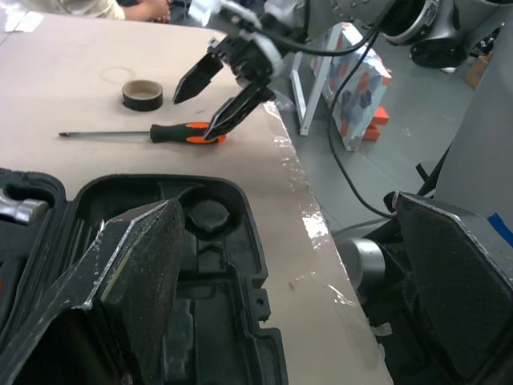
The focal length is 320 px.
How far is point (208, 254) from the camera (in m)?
0.241
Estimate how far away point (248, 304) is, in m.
0.212
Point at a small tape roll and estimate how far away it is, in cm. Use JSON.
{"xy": [143, 95], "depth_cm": 38.9}
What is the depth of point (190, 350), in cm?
19.1
